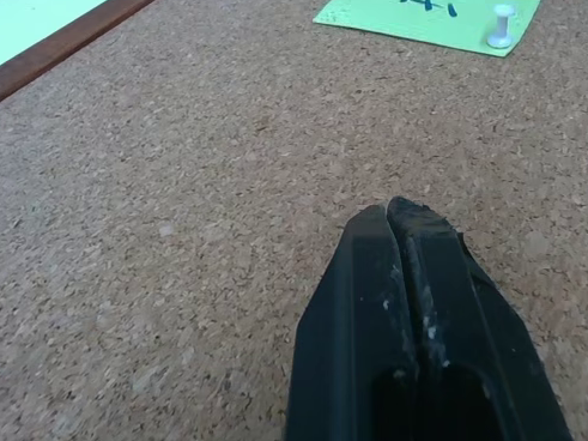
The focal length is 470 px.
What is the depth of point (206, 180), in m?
0.12
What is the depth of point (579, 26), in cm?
15.4
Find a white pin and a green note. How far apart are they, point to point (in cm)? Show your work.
White pin: at (501, 38), depth ≈ 15.2 cm
Green note: at (444, 8), depth ≈ 16.9 cm
Difference in the image plane ≈ 2.2 cm
Depth difference = 16.9 - 15.2 = 1.7 cm
Total distance = √(difference in the image plane² + depth difference²) = √(2.2² + 1.7²) = 2.8 cm
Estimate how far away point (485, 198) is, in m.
0.11
